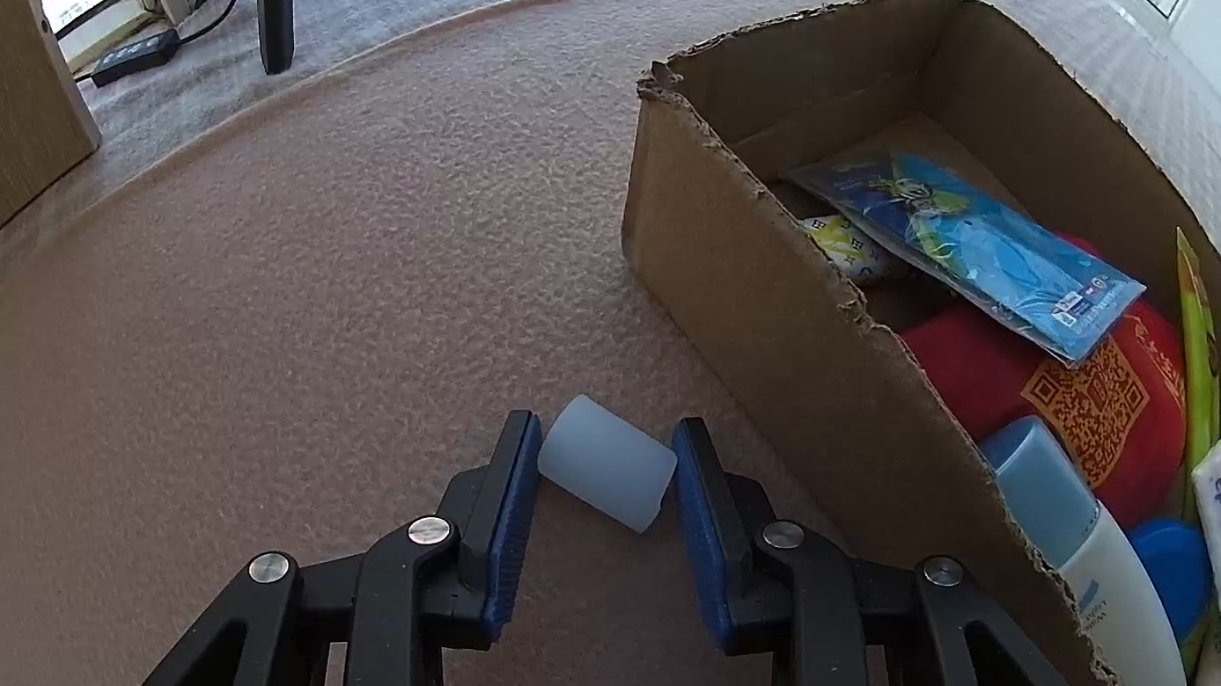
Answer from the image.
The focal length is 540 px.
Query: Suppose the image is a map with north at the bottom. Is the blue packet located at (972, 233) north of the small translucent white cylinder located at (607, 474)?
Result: No.
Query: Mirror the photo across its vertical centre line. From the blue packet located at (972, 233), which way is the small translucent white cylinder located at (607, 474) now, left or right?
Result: Right.
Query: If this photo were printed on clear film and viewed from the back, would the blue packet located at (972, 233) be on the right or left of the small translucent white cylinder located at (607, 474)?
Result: Left.
